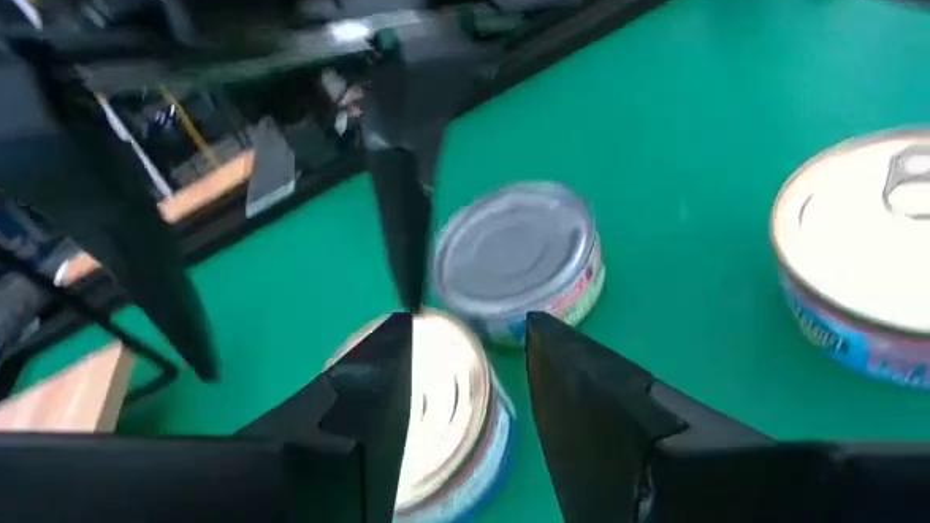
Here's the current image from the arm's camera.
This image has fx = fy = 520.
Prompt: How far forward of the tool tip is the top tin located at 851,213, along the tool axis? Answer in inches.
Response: 2.8 in

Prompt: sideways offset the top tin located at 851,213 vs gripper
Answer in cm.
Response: right: 13.4 cm

